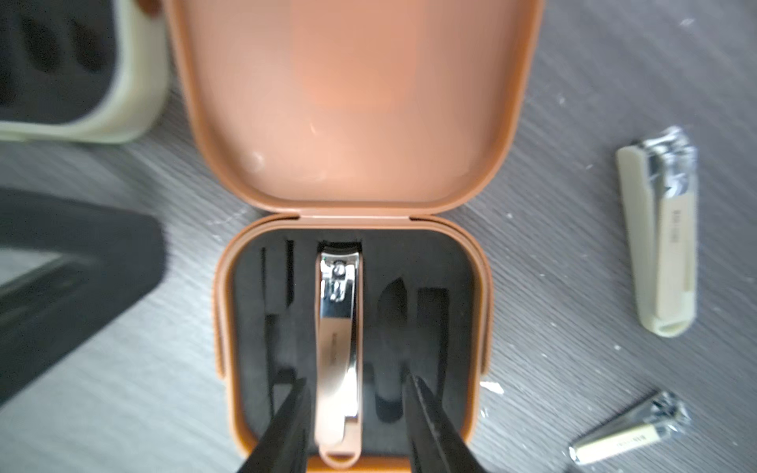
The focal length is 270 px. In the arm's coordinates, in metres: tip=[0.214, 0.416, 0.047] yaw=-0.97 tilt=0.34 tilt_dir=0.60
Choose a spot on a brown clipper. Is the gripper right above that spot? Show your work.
Brown clipper: pixel (338, 328)
Where the gripper would land: (371, 365)
Gap right in the picture ≈ -0.013 m
Gap up in the picture ≈ 0.018 m
Picture right, in the arm's axes = (cos(yaw), sin(yaw)) = (cos(-0.97), sin(-0.97)) = (0.565, -0.825)
Picture up, in the arm's axes = (-sin(yaw), cos(yaw)) = (0.825, 0.565)
Move = gap right × picture right + gap up × picture up = -0.013 × (0.565, -0.825) + 0.018 × (0.825, 0.565) = (0.008, 0.021) m
Target = tip + move = (0.214, 0.416) + (0.008, 0.021) = (0.222, 0.437) m
Length of the move = √(0.008² + 0.021²) = 0.022 m
Lined up (within 0.02 m)? 0.022 ≥ 0.02, so no
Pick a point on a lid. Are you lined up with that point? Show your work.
Lid: pixel (348, 123)
Where the gripper would land: (371, 365)
Gap right in the picture ≈ -0.009 m
Gap up in the picture ≈ 0.086 m
Picture right, in the arm's axes = (cos(yaw), sin(yaw)) = (cos(-0.97), sin(-0.97)) = (0.565, -0.825)
Picture up, in the arm's axes = (-sin(yaw), cos(yaw)) = (0.825, 0.565)
Move = gap right × picture right + gap up × picture up = -0.009 × (0.565, -0.825) + 0.086 × (0.825, 0.565) = (0.066, 0.056) m
Target = tip + move = (0.214, 0.416) + (0.066, 0.056) = (0.280, 0.472) m
Length of the move = √(0.066² + 0.056²) = 0.087 m
Lined up (within 0.02 m)? 0.087 ≥ 0.02, so no
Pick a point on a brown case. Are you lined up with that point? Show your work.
Brown case: pixel (225, 328)
Where the gripper would land: (371, 365)
Gap right in the picture ≈ -0.056 m
Gap up in the picture ≈ 0.018 m
Picture right, in the arm's axes = (cos(yaw), sin(yaw)) = (cos(-0.97), sin(-0.97)) = (0.565, -0.825)
Picture up, in the arm's axes = (-sin(yaw), cos(yaw)) = (0.825, 0.565)
Move = gap right × picture right + gap up × picture up = -0.056 × (0.565, -0.825) + 0.018 × (0.825, 0.565) = (-0.017, 0.056) m
Target = tip + move = (0.214, 0.416) + (-0.017, 0.056) = (0.197, 0.472) m
Length of the move = √((-0.017)² + 0.056²) = 0.059 m
Lined up (within 0.02 m)? 0.059 ≥ 0.02, so no
